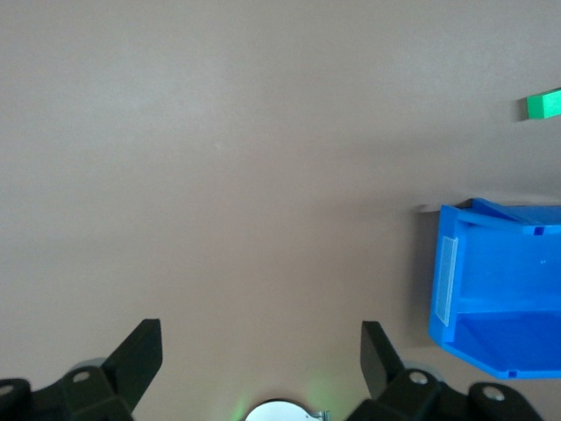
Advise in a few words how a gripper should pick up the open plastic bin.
Pinch one of its side walls.
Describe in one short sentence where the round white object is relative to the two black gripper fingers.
The round white object is between the two black gripper fingers.
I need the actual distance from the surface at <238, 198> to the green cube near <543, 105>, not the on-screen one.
49.7 centimeters
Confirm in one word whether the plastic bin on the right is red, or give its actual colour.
Blue
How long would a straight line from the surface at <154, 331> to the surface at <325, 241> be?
47.2 centimeters
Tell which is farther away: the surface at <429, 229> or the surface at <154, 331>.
the surface at <429, 229>
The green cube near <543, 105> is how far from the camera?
51.4 centimeters
